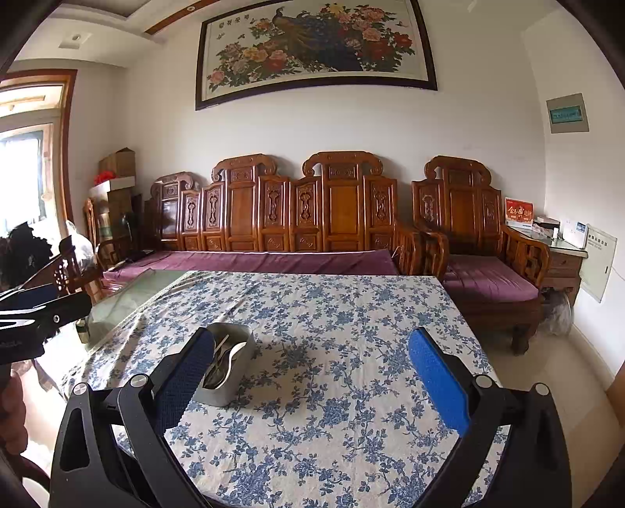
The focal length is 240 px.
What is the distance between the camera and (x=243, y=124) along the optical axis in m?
1.504

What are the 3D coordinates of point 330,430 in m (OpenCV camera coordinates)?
(0.032, 0.279, 0.333)

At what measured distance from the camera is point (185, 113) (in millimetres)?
1520

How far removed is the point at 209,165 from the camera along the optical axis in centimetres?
165.0

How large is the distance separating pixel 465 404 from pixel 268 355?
1.691 ft

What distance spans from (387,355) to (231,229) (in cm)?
145.7

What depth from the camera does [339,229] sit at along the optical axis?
4.993ft

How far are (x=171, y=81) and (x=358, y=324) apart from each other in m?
2.414

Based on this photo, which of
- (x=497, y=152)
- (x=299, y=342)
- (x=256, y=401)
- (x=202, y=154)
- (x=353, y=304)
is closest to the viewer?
(x=256, y=401)

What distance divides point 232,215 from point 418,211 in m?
1.280

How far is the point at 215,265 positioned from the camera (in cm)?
138.6

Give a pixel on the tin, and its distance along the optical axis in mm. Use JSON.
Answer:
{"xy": [229, 375], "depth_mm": 393}

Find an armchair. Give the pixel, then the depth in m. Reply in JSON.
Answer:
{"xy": [480, 250], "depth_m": 1.339}

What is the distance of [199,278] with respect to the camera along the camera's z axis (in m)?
0.943

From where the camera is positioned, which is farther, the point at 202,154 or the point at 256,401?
the point at 202,154

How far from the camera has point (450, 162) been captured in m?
1.300

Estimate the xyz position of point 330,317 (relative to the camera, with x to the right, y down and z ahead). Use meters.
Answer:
(0.053, 0.150, 0.661)

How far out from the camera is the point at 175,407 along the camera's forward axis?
2.77 inches
